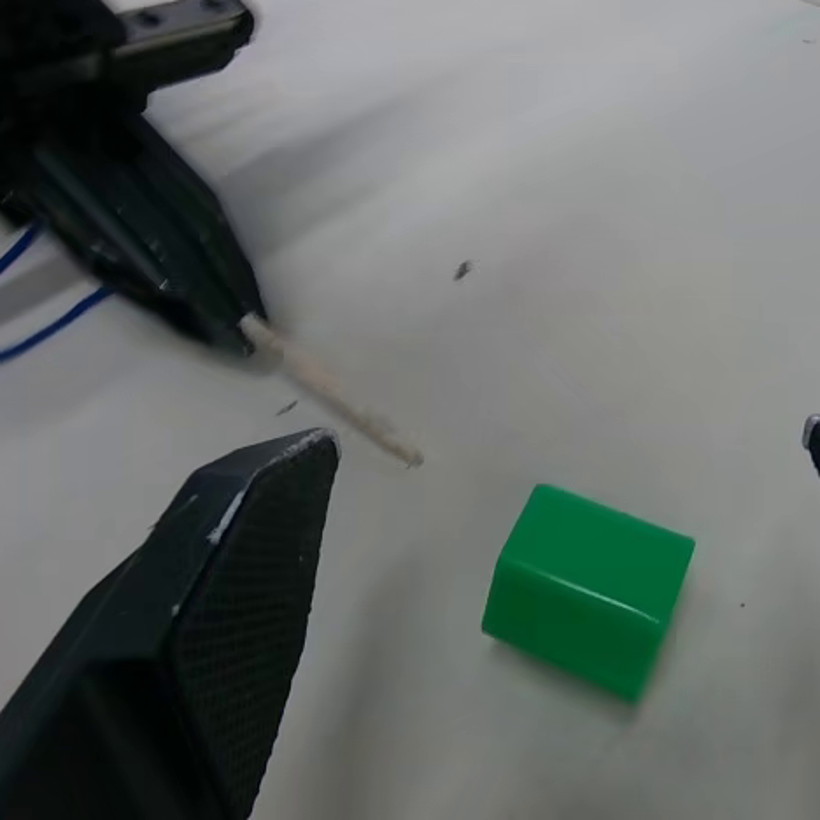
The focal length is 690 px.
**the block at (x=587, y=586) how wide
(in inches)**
It measures about 1.1 in.

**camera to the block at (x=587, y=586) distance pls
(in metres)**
I'd say 0.110 m.

